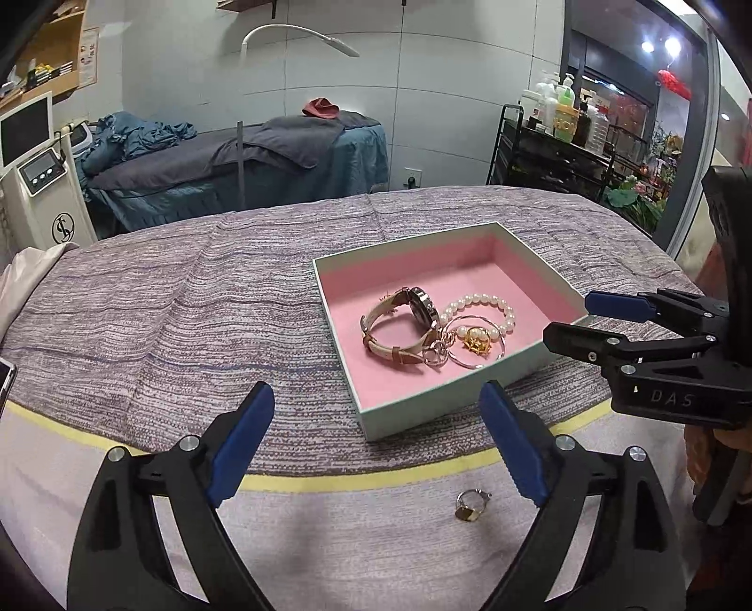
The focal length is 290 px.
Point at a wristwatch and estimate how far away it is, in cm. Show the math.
Location: (424, 310)
Endpoints: (375, 354), (433, 304)
Size in pixels = √((433 - 375)² + (354 - 304)²) = 77 px
True size ≈ 5.7 cm
Distance from the camera = focal length × true size / size in pixels = 290 × 5.7 / 77 = 21.5 cm
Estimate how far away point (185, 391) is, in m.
0.182
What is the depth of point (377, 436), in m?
0.170
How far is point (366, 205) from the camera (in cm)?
41.6
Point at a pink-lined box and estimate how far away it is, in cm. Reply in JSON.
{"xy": [450, 263], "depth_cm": 29.2}
